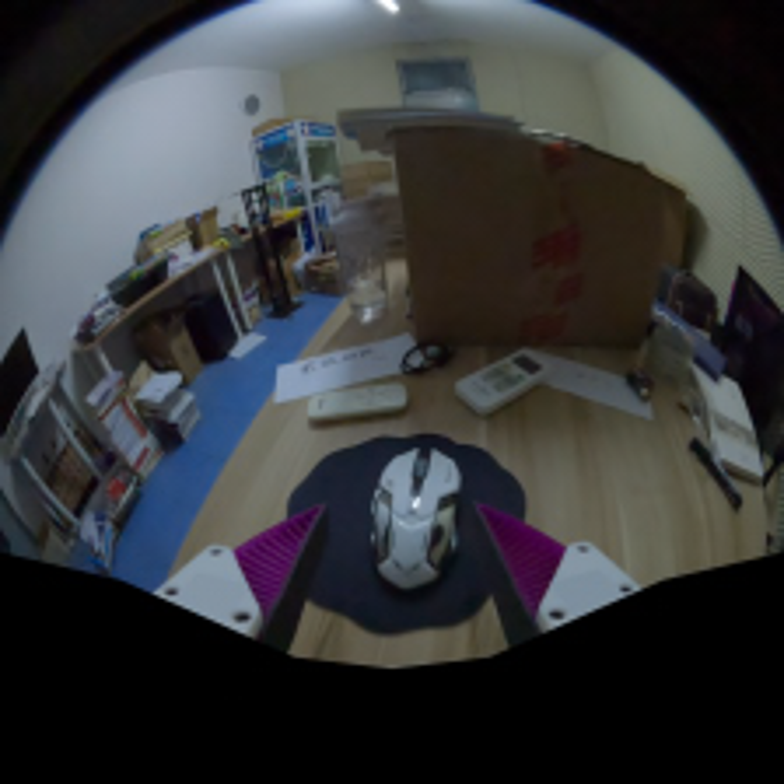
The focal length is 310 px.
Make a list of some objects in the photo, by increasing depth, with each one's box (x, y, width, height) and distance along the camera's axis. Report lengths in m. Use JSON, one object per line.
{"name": "white computer mouse", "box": [371, 448, 91, 140], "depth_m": 0.202}
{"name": "black mouse pad", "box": [287, 434, 238, 200], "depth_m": 0.210}
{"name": "cardboard box", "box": [392, 126, 294, 220], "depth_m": 0.327}
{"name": "white remote control", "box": [455, 350, 95, 66], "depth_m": 0.345}
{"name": "white remote control", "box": [308, 382, 98, 42], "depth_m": 0.359}
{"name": "white paper sheet", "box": [532, 350, 122, 70], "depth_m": 0.372}
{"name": "clear plastic bottle", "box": [332, 200, 56, 122], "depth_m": 0.438}
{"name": "white paper sheet", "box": [276, 332, 137, 70], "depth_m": 0.444}
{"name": "white paper sheet", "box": [136, 371, 46, 31], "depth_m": 1.237}
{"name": "cardboard box", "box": [133, 312, 70, 73], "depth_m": 1.528}
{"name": "cardboard box", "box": [136, 220, 56, 42], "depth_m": 1.584}
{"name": "cardboard box", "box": [186, 206, 34, 46], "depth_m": 1.763}
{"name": "cardboard box", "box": [340, 161, 56, 39], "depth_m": 2.403}
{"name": "cardboard box", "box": [304, 256, 39, 42], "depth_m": 2.578}
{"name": "cardboard box", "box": [280, 238, 21, 60], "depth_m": 2.638}

